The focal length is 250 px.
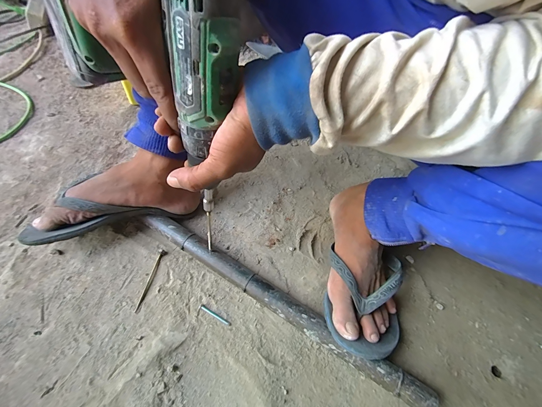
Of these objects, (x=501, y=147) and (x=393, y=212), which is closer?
(x=501, y=147)

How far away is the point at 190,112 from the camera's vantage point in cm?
20.7

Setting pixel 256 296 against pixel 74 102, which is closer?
pixel 256 296

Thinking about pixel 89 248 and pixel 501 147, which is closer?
pixel 501 147

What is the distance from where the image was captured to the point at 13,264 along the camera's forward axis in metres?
0.388

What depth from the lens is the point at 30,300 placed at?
1.182 feet

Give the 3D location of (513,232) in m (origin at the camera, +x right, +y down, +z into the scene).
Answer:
(0.211, 0.025, 0.218)

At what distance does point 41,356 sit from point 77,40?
1.249 ft

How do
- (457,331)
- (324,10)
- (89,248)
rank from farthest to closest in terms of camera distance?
(89,248) → (457,331) → (324,10)

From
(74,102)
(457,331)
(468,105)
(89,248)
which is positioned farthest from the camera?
(74,102)

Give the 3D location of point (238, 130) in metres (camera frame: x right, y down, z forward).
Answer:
(-0.027, -0.060, 0.205)

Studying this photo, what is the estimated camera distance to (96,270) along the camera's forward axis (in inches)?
15.26

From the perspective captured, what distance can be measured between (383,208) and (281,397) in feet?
0.882

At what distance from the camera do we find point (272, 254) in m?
0.410

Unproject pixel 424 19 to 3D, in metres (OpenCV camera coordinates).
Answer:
(0.163, -0.194, 0.266)

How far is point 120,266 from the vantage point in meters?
0.390

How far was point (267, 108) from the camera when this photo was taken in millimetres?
199

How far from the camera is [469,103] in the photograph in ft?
0.585

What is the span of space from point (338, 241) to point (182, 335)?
0.833ft

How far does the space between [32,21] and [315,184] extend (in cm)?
93.2

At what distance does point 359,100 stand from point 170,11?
146 mm

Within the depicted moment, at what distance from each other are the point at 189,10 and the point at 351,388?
1.388 feet

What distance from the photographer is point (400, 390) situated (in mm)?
293
